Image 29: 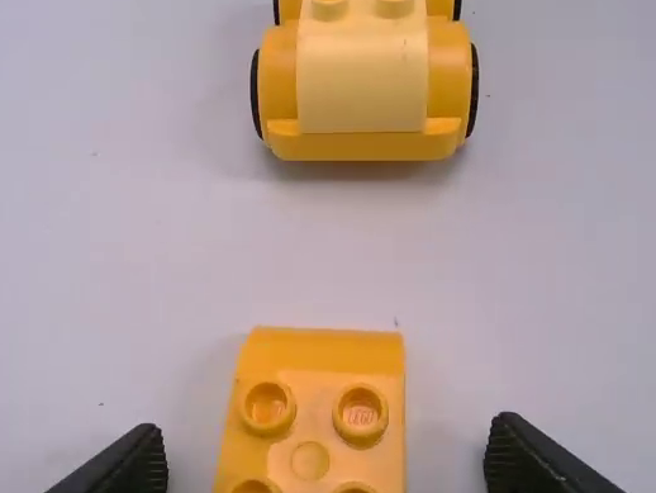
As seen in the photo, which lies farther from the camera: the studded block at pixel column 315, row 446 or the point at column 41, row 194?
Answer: The point at column 41, row 194.
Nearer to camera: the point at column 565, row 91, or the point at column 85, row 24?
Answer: The point at column 565, row 91.
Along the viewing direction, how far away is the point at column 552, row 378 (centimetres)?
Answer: About 10.9 cm.
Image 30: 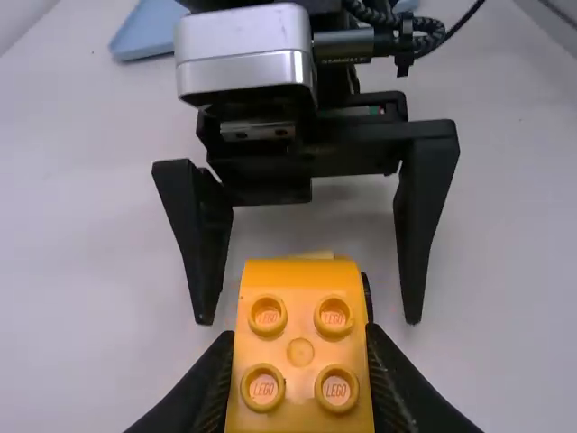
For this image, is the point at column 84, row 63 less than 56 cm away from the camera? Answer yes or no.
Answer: Yes.
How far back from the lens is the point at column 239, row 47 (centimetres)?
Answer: About 9.7 cm.
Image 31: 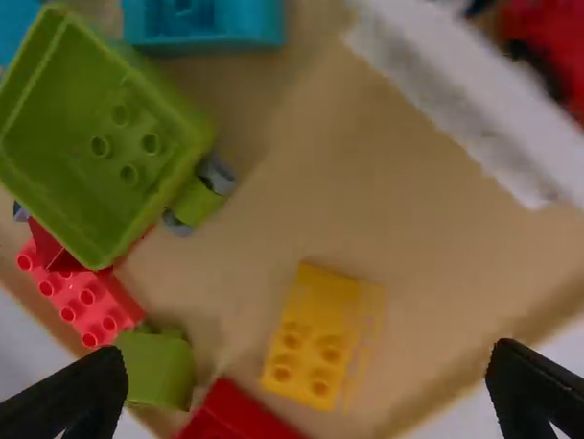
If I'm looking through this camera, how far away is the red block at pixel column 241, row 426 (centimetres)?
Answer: About 17.3 cm.
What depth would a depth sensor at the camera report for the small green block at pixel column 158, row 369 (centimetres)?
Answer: About 17.4 cm.
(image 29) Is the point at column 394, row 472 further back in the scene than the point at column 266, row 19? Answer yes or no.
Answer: No.
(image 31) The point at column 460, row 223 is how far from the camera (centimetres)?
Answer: About 15.1 cm.
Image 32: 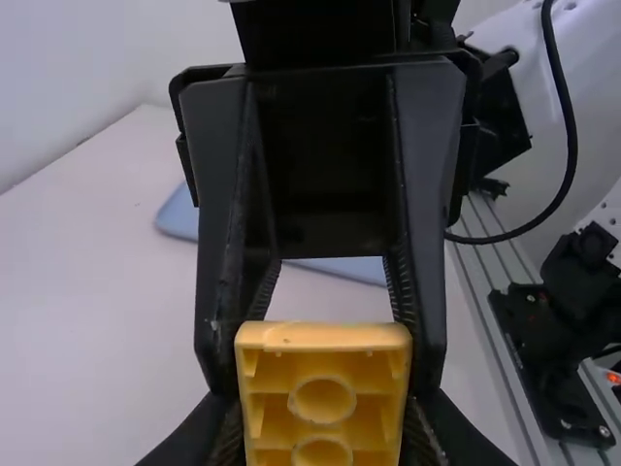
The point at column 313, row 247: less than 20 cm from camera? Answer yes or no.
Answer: Yes.
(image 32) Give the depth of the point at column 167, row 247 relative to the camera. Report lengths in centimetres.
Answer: About 50.1 cm.
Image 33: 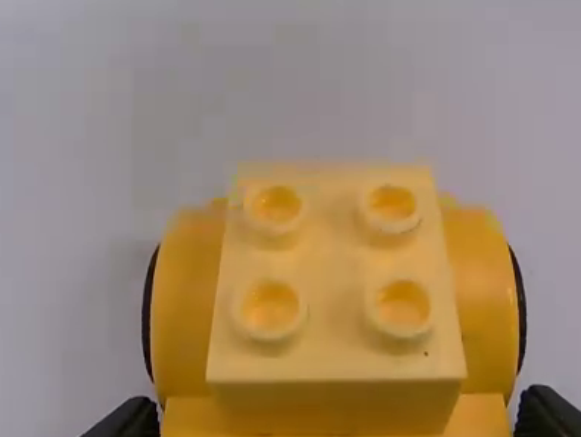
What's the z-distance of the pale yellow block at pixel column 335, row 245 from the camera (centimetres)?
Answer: About 8.3 cm.
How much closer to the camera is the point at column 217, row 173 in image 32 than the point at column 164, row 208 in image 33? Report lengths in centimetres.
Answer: 5.5 cm.
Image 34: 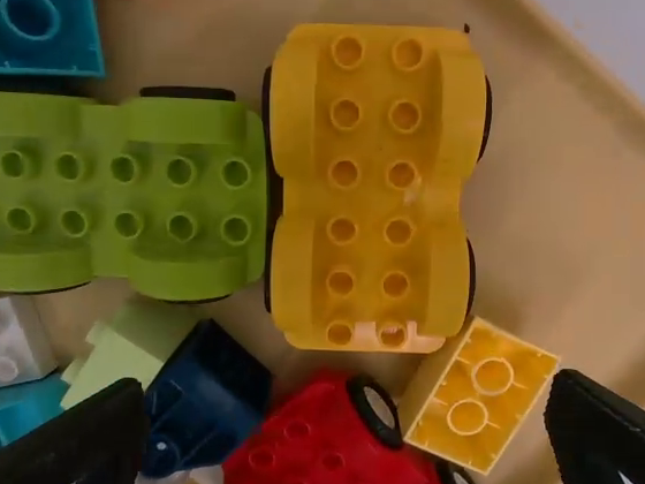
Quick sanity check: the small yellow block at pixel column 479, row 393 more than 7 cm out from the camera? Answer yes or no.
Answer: Yes.
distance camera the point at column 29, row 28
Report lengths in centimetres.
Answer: About 12.7 cm.
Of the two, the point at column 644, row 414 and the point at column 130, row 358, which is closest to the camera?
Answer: The point at column 644, row 414.
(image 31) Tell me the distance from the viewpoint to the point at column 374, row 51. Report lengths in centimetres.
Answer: About 14.4 cm.
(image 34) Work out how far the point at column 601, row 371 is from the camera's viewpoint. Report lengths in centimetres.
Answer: About 16.0 cm.
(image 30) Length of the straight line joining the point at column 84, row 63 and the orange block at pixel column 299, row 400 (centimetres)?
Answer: About 51.6 cm.
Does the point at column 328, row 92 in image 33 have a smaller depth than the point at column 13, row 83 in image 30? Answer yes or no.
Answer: Yes.
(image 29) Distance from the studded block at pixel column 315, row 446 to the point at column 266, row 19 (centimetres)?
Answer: About 17.1 cm.
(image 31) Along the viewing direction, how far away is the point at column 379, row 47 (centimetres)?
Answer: About 14.3 cm.
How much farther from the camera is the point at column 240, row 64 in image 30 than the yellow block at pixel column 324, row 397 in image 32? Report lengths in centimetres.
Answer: 2.4 cm.
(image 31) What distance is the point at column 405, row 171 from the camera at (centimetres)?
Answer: About 15.3 cm.
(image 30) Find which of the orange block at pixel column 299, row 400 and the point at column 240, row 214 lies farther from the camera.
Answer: The point at column 240, row 214.
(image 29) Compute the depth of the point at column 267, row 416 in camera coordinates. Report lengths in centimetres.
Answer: About 8.8 cm.
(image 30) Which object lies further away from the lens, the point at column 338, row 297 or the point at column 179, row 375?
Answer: The point at column 179, row 375.
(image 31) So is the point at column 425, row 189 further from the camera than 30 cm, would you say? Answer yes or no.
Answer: No.
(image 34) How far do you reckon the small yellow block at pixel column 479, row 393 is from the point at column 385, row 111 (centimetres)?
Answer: About 9.3 cm.
